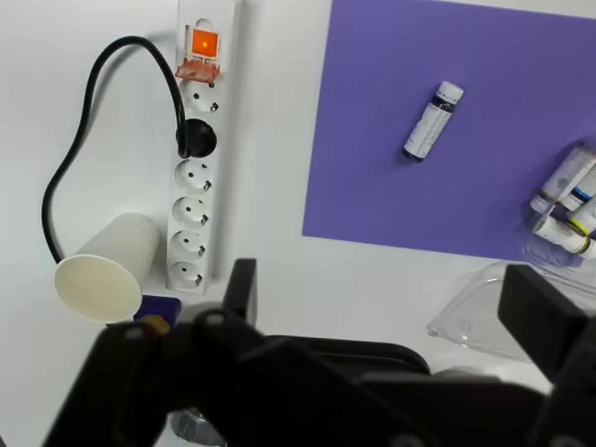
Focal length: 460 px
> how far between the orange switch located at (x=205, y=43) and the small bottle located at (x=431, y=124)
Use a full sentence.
The orange switch located at (x=205, y=43) and the small bottle located at (x=431, y=124) sit about 22.2 cm from each other.
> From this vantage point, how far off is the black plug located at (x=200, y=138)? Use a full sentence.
The distance from the camera to the black plug located at (x=200, y=138) is 44.2 cm.
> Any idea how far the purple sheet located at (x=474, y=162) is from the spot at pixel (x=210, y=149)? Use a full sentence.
As the crow flies, the purple sheet located at (x=474, y=162) to the spot at pixel (x=210, y=149) is 27.5 cm.
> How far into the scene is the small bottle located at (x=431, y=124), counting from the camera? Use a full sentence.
The distance between the lens and the small bottle located at (x=431, y=124) is 43.8 cm.
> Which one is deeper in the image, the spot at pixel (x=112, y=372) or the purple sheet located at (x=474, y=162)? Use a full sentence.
Looking at the purple sheet located at (x=474, y=162) and the spot at pixel (x=112, y=372), the one further back is the purple sheet located at (x=474, y=162).
